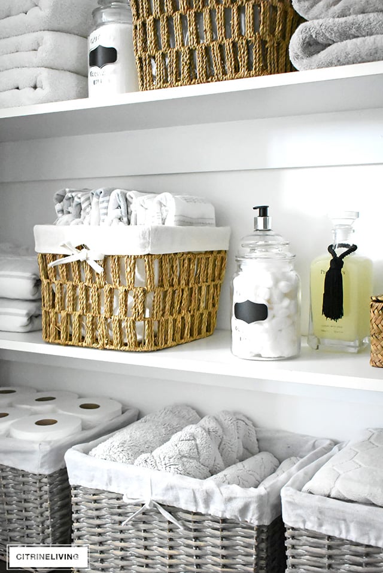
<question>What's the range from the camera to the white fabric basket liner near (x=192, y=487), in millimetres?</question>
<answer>I'd say 1377 millimetres.</answer>
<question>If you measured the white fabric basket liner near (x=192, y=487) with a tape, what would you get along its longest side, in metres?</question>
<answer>I'd put the white fabric basket liner near (x=192, y=487) at 0.390 metres.</answer>
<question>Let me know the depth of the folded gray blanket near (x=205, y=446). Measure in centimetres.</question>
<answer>Approximately 147.6 centimetres.</answer>
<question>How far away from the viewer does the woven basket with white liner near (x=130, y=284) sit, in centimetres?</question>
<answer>145.7 centimetres.</answer>
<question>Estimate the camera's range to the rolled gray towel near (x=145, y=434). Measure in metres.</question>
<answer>Roughly 1.549 metres.</answer>
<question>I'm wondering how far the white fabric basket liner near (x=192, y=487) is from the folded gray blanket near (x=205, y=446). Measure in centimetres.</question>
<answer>I'd say 11.0 centimetres.</answer>
